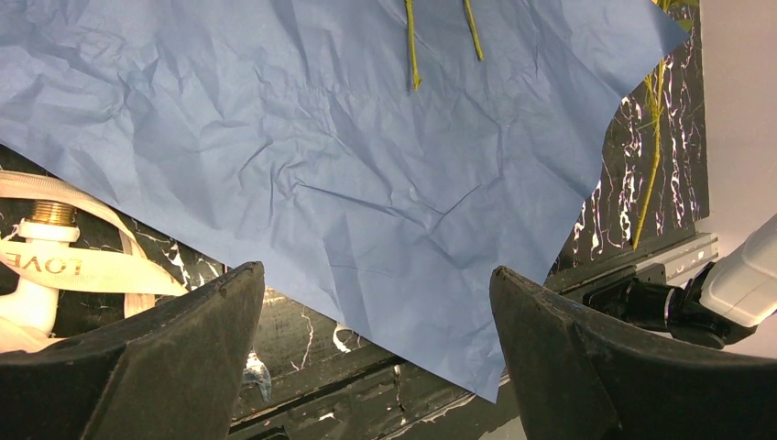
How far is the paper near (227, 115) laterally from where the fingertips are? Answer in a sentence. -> The left/right gap between the gripper fingers and the paper measures 11.2 centimetres left.
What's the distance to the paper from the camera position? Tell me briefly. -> From the lens, the paper is about 29.4 centimetres away.
